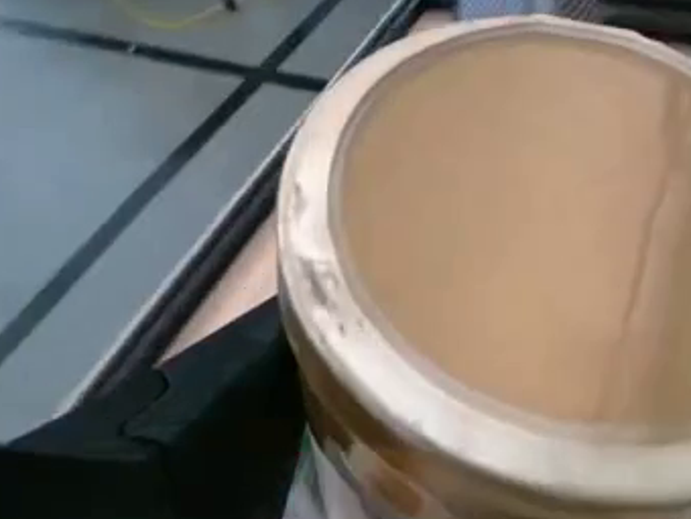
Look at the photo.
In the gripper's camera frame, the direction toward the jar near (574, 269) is up.
